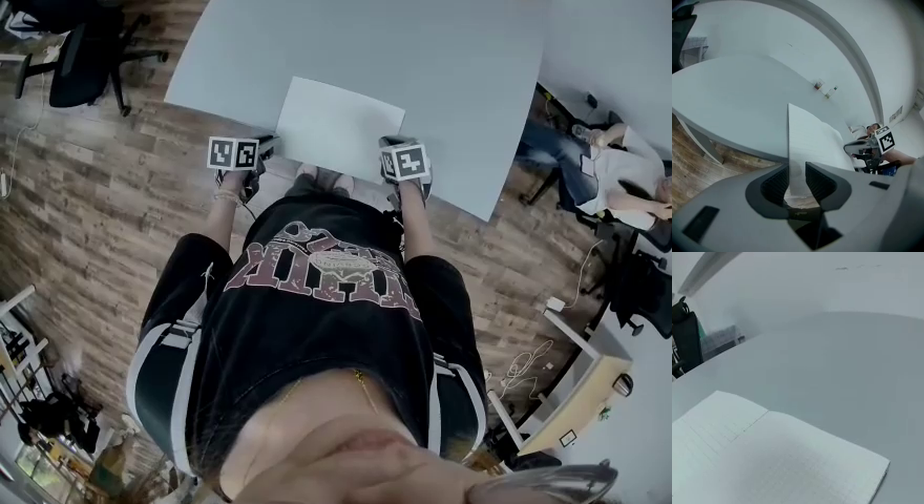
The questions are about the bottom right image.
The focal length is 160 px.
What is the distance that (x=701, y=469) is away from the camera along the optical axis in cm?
13.5

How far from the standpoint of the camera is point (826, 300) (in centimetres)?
99.8

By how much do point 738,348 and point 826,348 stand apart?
1.159 feet

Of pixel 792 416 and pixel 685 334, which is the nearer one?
pixel 792 416

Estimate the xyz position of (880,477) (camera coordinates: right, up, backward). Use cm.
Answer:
(6.7, -7.1, -10.2)

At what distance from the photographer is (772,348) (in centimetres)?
48.4

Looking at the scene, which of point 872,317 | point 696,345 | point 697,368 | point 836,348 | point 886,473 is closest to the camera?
point 886,473

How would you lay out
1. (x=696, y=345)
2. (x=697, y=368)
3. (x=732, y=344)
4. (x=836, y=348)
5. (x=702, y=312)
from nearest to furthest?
(x=836, y=348) < (x=697, y=368) < (x=696, y=345) < (x=732, y=344) < (x=702, y=312)

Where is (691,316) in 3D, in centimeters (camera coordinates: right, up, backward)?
(-79.7, 53.9, -119.1)

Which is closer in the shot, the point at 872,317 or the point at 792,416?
the point at 792,416

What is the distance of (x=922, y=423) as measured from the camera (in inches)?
5.93

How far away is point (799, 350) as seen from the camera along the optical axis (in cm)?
41.3

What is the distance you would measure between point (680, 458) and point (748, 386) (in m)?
0.169

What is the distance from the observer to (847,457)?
4.87 inches

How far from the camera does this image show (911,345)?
361mm

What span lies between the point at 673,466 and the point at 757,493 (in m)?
0.128

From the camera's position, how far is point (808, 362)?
0.335m

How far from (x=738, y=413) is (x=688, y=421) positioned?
100 mm

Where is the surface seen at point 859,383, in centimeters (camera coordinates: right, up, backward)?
(8.8, -0.5, -23.5)

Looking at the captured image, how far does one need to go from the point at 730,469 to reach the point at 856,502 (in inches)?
4.68

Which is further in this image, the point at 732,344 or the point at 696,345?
the point at 732,344

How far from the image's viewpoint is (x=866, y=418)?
0.552ft

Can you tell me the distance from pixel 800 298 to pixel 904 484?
46.44 inches
